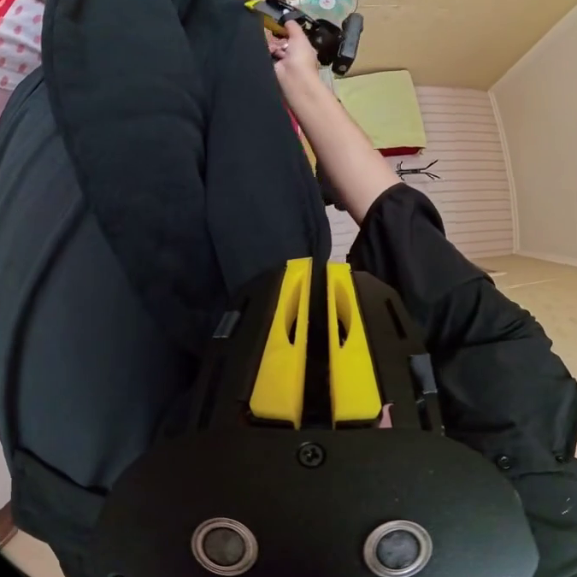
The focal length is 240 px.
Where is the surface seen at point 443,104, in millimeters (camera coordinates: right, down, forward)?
(2077, -2554, 2252)

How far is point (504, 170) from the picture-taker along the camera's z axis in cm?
228.0

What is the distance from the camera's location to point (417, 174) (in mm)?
2635

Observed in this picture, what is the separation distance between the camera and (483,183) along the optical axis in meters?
2.436

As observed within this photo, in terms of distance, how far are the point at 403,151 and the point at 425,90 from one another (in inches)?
45.99

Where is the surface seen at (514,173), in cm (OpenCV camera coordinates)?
(315.9, -159.5, 216.3)

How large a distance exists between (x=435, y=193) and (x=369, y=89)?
162.2 cm

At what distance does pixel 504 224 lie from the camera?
2.497 meters

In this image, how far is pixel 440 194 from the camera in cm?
265.5

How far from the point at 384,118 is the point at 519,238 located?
262.2cm

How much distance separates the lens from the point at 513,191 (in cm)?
228.8

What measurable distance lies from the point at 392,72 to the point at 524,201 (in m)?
2.514

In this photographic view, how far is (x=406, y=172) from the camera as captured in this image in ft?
8.207

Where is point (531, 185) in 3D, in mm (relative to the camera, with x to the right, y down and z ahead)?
(3136, -1314, 1889)

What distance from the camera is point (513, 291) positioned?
53.34 inches

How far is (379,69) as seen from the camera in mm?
2049
